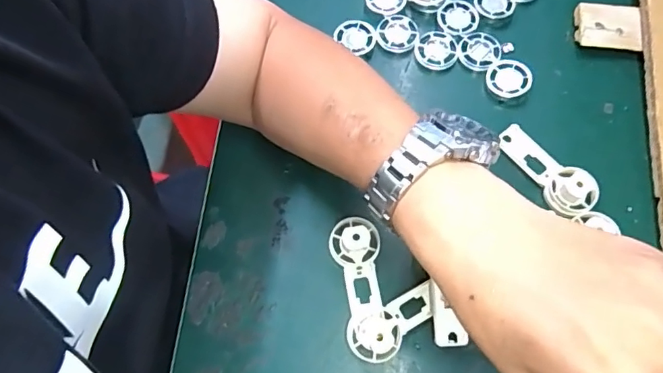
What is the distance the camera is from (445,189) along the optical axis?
0.255 m

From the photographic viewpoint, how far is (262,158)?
0.442 m

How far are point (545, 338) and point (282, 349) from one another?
0.224 m

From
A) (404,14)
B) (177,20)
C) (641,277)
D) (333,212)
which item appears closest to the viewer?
(641,277)

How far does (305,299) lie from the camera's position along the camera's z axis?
0.400 metres

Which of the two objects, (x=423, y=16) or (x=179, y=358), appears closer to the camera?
(x=179, y=358)

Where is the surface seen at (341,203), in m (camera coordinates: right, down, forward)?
(0.009, 0.014, 0.423)

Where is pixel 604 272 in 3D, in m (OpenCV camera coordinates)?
(0.117, 0.037, 0.214)

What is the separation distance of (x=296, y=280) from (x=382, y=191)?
163 millimetres

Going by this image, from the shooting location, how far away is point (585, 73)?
468 millimetres

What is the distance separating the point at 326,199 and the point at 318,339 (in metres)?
0.113

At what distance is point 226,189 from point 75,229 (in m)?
0.182

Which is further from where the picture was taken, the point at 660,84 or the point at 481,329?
the point at 660,84

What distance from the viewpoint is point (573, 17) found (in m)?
0.481

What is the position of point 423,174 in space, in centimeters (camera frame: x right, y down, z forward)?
(4.7, -0.6, 26.0)

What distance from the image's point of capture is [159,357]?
15.87 inches

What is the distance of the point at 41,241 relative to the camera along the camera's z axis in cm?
24.1

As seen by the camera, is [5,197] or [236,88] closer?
[5,197]

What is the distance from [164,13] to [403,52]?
247 mm

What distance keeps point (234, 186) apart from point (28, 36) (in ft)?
0.754

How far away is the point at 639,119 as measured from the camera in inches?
17.51

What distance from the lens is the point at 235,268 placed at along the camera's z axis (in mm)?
411

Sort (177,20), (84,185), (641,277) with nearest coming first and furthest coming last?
(641,277), (84,185), (177,20)
